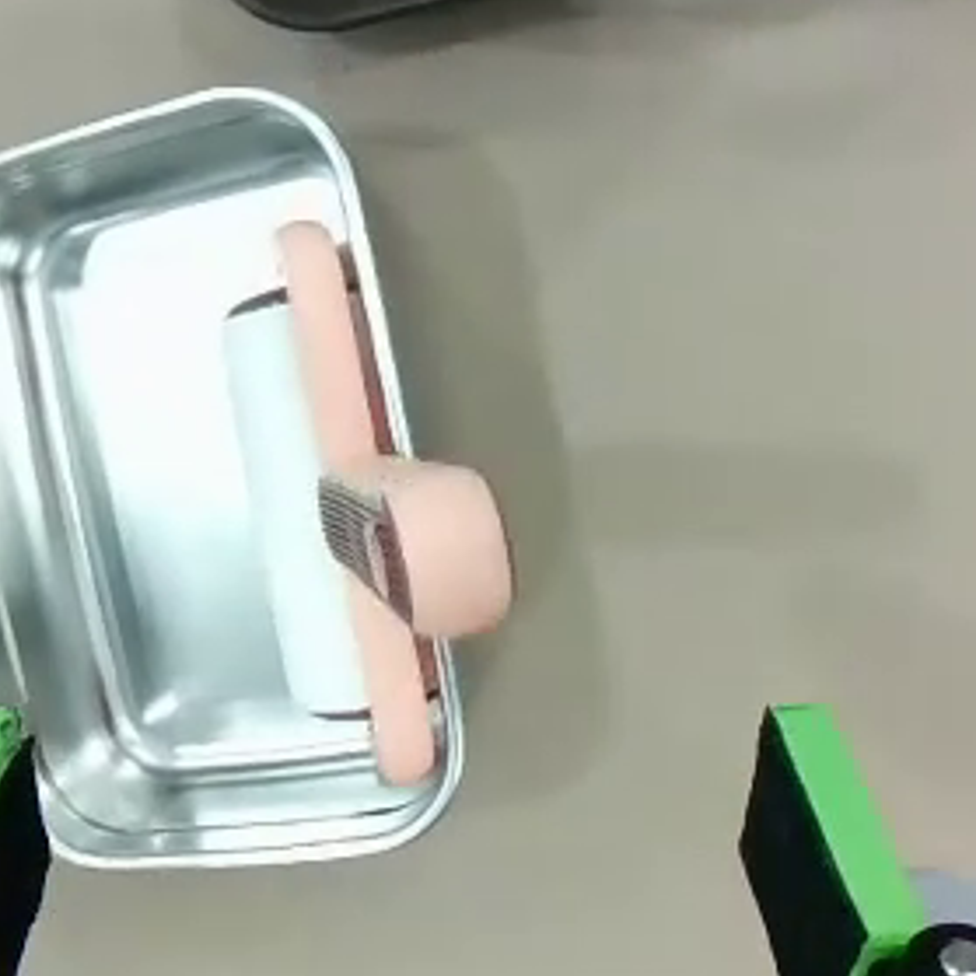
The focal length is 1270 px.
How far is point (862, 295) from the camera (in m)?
0.31
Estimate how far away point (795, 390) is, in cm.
31.6
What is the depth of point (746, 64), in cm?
31.3
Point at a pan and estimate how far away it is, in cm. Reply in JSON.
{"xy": [54, 467], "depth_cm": 35.6}
